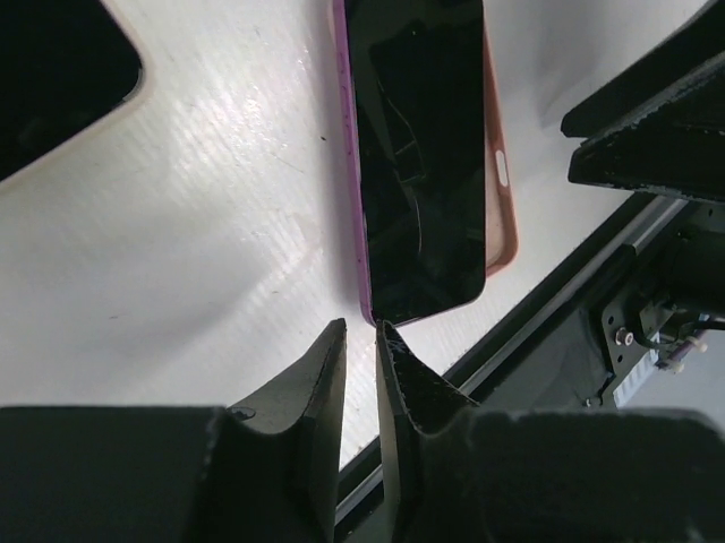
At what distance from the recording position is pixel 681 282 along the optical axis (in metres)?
0.324

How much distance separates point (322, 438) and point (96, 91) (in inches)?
5.05

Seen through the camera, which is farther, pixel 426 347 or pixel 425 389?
pixel 426 347

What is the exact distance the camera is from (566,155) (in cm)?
26.6

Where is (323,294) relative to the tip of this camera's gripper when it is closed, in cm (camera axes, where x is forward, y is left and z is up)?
(5.3, 1.7, 1.0)

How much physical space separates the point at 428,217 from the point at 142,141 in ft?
0.389

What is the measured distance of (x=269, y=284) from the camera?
0.188 metres

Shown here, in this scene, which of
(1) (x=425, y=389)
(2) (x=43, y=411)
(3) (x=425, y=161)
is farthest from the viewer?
(3) (x=425, y=161)

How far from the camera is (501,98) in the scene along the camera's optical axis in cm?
23.0

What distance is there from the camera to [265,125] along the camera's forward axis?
172 millimetres

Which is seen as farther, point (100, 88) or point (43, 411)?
point (100, 88)

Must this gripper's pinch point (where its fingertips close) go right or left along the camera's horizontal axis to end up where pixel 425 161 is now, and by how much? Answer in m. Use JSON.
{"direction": "right", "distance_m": 0.028}

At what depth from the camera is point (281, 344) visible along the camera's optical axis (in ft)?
0.647

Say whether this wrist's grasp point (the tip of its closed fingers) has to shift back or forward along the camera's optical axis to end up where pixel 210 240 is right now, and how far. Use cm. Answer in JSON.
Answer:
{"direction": "forward", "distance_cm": 2.2}

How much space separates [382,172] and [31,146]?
0.120 m

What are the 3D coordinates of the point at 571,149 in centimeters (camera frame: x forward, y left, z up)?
(26.6, -12.5, 7.8)

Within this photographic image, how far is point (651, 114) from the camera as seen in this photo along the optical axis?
15.2cm

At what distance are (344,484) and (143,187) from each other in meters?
0.178

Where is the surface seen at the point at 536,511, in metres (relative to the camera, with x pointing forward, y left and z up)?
(0.029, -0.011, -0.016)

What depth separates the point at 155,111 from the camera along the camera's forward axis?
0.500 ft

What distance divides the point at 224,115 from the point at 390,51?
0.229 feet

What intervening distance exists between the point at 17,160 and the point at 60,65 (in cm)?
3.1

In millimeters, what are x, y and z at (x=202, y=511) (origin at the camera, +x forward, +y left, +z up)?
(31, 11, -16)

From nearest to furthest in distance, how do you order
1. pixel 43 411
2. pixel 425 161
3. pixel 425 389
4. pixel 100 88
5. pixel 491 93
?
pixel 43 411 → pixel 425 389 → pixel 100 88 → pixel 425 161 → pixel 491 93

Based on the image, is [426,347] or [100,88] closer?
[100,88]

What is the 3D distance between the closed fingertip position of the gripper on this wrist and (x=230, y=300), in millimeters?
62

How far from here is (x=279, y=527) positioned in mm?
56
